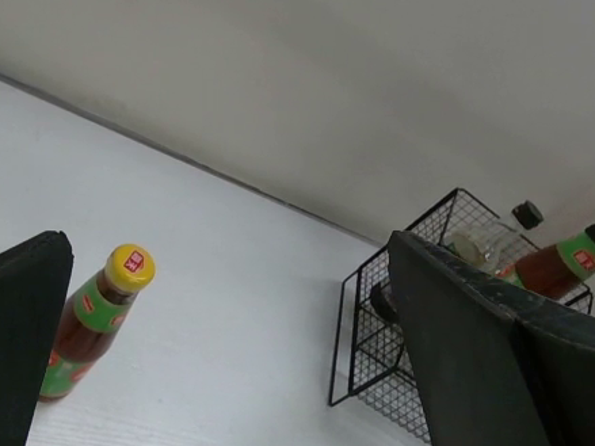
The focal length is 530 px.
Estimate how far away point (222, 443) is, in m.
0.521
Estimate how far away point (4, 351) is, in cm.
11.0
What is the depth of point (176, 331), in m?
0.577
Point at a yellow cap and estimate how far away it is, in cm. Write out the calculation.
Position in the image: (129, 270)
Edge pixels: (108, 257), (150, 279)
Size in the image = √((150 − 108)² + (279 − 257)²) = 47 px
Real size ≈ 3.2 cm
Distance = focal length × real size ÷ size in the image = 530 × 3.2 ÷ 47 = 36.1 cm
